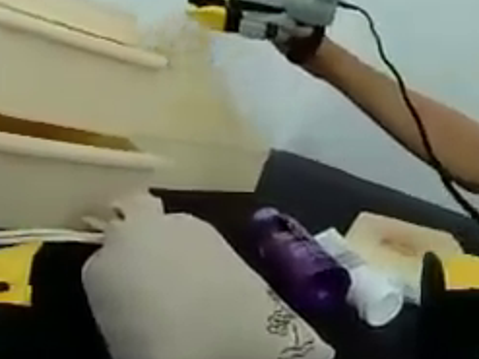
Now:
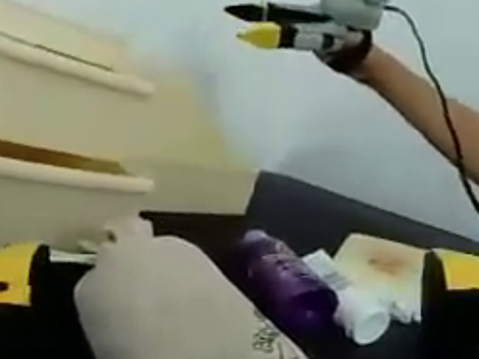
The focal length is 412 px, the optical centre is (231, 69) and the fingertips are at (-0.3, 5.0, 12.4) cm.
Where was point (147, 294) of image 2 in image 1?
[156, 276]
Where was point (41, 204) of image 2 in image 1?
[48, 181]
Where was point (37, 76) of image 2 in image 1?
[44, 50]
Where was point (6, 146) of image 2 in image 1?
[12, 122]
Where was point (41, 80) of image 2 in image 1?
[48, 54]
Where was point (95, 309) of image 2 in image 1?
[105, 291]
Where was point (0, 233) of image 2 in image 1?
[7, 212]
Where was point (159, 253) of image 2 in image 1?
[169, 233]
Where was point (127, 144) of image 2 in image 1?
[135, 119]
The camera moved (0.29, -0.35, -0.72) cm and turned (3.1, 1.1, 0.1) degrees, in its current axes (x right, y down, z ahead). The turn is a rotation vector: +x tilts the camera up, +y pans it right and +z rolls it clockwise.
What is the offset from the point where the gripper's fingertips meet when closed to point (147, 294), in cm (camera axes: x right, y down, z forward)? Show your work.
Same point in image 1: (156, 276)
Lens distortion: too large to triangulate
Depth by eye ≈ 13.6 cm
Right of the camera ≈ -3.2 cm
Down from the camera ≈ 8.5 cm
From the fingertips = (right, down, depth) − fingertips = (-3.2, 8.5, 13.6) − (-0.3, 5.0, 12.4) = (-2.9, 3.5, 1.2) cm
Between the fingers? no
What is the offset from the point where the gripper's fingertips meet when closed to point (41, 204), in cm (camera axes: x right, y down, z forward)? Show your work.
Same point in image 1: (48, 181)
Lens distortion: too large to triangulate
Depth by eye ≈ 20.9 cm
Right of the camera ≈ -10.9 cm
Down from the camera ≈ 7.8 cm
From the fingertips = (right, down, depth) − fingertips = (-10.9, 7.8, 20.9) − (-0.3, 5.0, 12.4) = (-10.6, 2.8, 8.5) cm
Between the fingers? no
